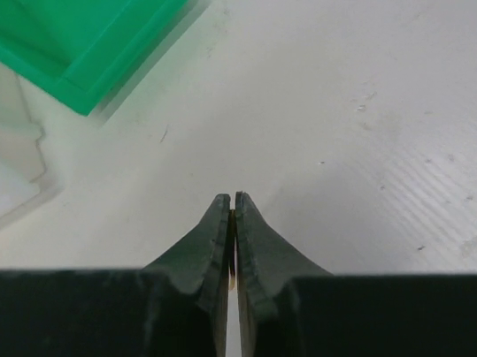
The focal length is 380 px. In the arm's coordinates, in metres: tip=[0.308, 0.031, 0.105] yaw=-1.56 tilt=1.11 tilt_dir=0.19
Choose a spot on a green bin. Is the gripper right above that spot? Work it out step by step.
Green bin: pixel (67, 2)
Where the gripper would land: (282, 208)
Offset right in the picture ~ -0.177 m
Offset up in the picture ~ 0.176 m
Picture right, in the arm's axes = (cos(yaw), sin(yaw)) = (cos(-1.56), sin(-1.56)) = (0.011, -1.000)
Picture up, in the arm's axes = (-sin(yaw), cos(yaw)) = (1.000, 0.011)
Move = offset right * picture right + offset up * picture up = -0.177 * (0.011, -1.000) + 0.176 * (1.000, 0.011) = (0.174, 0.179) m
New position = tip + move = (0.308, 0.031) + (0.174, 0.179) = (0.482, 0.210) m
Length of the move = sqrt(0.174**2 + 0.179**2) = 0.250 m
Lined up (within 0.02 m)? 0.250 >= 0.02, so no
